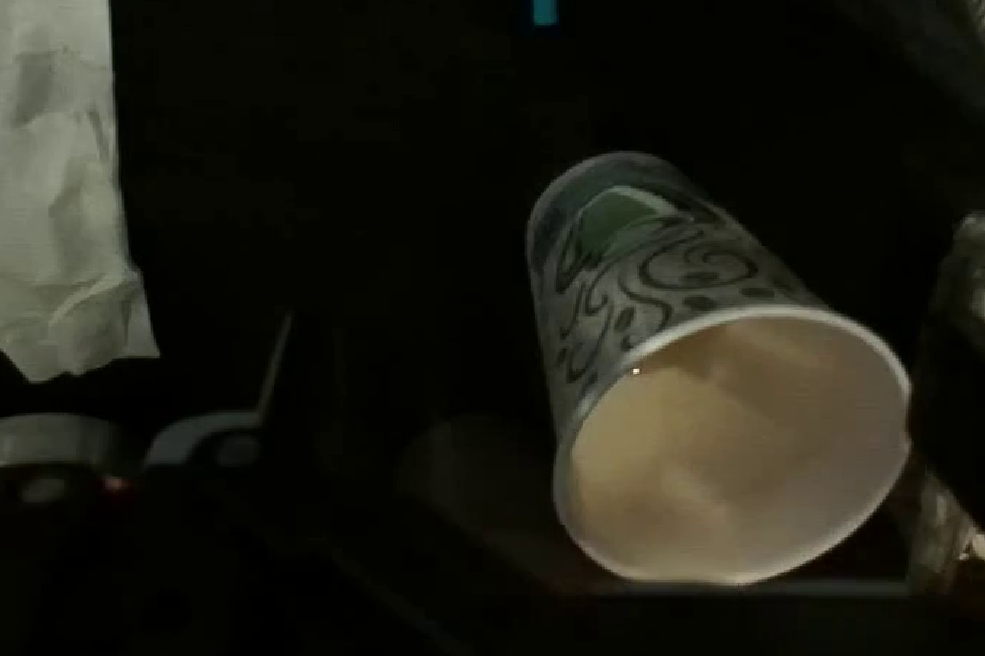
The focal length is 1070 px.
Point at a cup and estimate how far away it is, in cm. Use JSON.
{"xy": [726, 389], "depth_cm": 29.2}
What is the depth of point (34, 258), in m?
0.311
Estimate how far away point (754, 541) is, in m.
0.276
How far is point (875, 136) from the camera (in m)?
0.347
